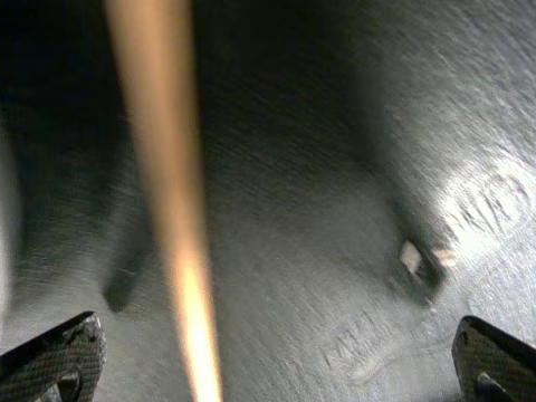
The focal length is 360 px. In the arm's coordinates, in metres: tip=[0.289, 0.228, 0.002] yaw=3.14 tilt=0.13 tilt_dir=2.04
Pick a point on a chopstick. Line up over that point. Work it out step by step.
Chopstick: pixel (171, 223)
Where the gripper would land: (271, 304)
Error right in the picture: about -0.024 m
Error up in the picture: about 0.028 m
Picture right, in the arm's axes = (cos(yaw), sin(yaw)) = (cos(3.14), sin(3.14)) = (-1.000, 0.002)
Picture up, in the arm's axes = (-sin(yaw), cos(yaw)) = (-0.002, -1.000)
Move = error right * picture right + error up * picture up = -0.024 * (-1.000, 0.002) + 0.028 * (-0.002, -1.000) = (0.024, -0.028) m
New position = tip + move = (0.289, 0.228) + (0.024, -0.028) = (0.313, 0.200) m
Distance to move = sqrt(0.024^2 + (-0.028)^2) = 0.037 m
Already lined up (within 0.02 m)? 0.037 >= 0.02, so no
